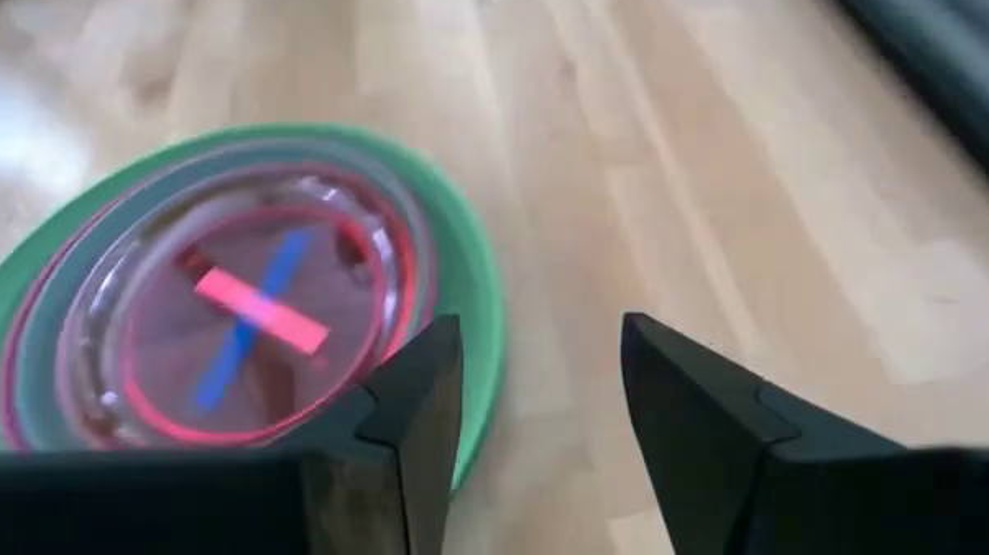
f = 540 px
the translucent red-pink plate seen at (125, 358) forward distance from tips along the gripper's axis: 104 millimeters
Wrist camera up/down from the tool axis toward the blue strip seen at (216, 381): down
tool-frame planar TCP move to the translucent red-pink plate seen at (125, 358): left 166 millimeters, down 66 millimeters
the blue strip seen at (216, 381) offset left or right of the gripper: left 125 millimeters
the pink strip seen at (298, 329) lateral offset relative to the gripper: left 93 millimeters
